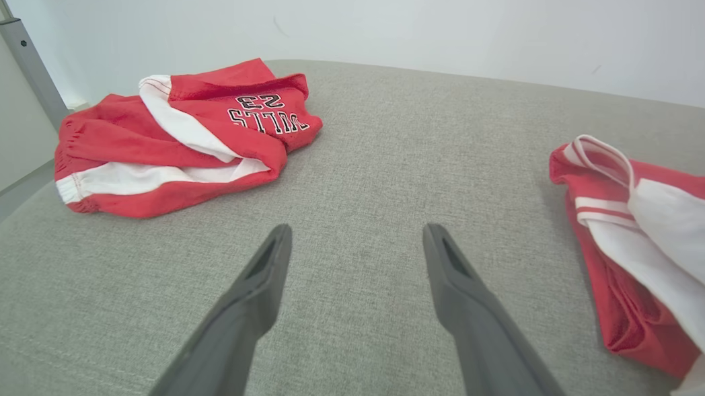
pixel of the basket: no basket in view
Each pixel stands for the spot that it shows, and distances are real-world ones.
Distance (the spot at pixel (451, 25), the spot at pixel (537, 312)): 548 mm
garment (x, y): (603, 290)
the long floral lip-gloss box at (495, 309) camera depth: no long floral lip-gloss box visible
